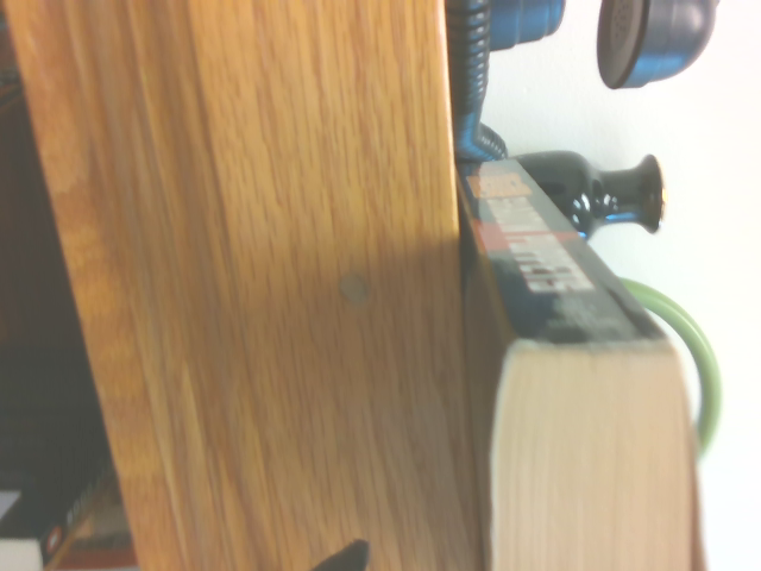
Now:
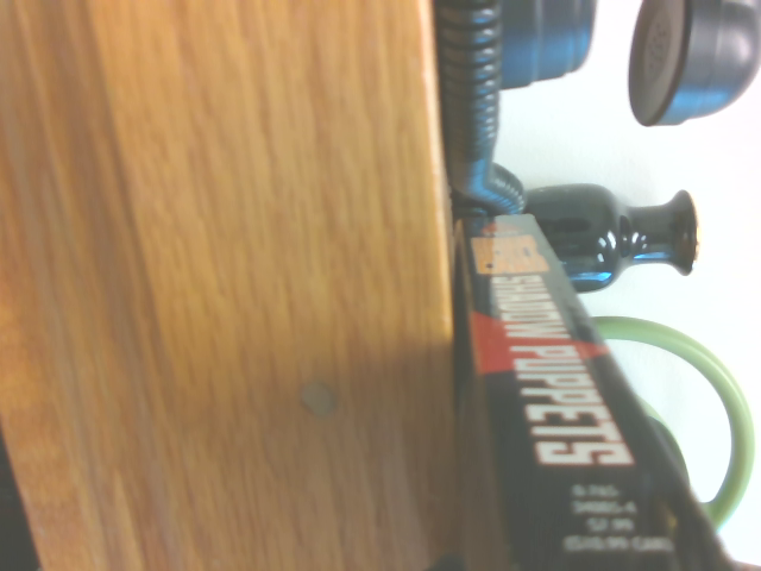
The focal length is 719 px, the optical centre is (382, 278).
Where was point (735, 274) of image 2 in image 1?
[699, 233]
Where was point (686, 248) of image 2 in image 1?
[653, 207]
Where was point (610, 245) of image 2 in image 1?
[584, 207]
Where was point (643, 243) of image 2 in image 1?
[614, 204]
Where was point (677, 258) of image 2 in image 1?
[645, 217]
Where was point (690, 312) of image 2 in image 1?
[658, 269]
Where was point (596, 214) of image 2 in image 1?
[571, 178]
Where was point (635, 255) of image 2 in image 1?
[607, 215]
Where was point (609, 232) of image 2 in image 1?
[583, 195]
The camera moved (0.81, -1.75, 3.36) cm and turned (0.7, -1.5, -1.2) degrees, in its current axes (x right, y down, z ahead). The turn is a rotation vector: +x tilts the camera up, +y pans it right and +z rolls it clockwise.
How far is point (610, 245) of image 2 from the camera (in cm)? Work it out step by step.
In image 1: (584, 207)
Lens distortion: small
Without the rotation = (584, 207) rotated by (-0.7, 1.5, 1.2) degrees = (606, 220)
Parallax in y = 220 − 245 = -25 px
Pixels from centre = 220 − 278 = -58 px
Depth = (focal length × move down − pixels from centre × move ahead) ÷ parallax = (719 × (-1.75) − (-58) × 3.36) ÷ (-25) = (-1258.25 − (-194.88)) ÷ (-25) = -1063.37 ÷ (-25) = 42.5 cm
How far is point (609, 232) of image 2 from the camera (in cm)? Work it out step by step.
In image 1: (583, 195)
Lens distortion: small
Without the rotation = (583, 195) rotated by (-0.7, 1.5, 1.2) degrees = (605, 208)
Parallax in y = 208 − 232 = -24 px
Pixels from centre = 208 − 278 = -70 px
Depth = (focal length × move down − pixels from centre × move ahead) ÷ parallax = (719 × (-1.75) − (-70) × 3.36) ÷ (-24) = (-1258.25 − (-235.2)) ÷ (-24) = -1023.05 ÷ (-24) = 42.6 cm
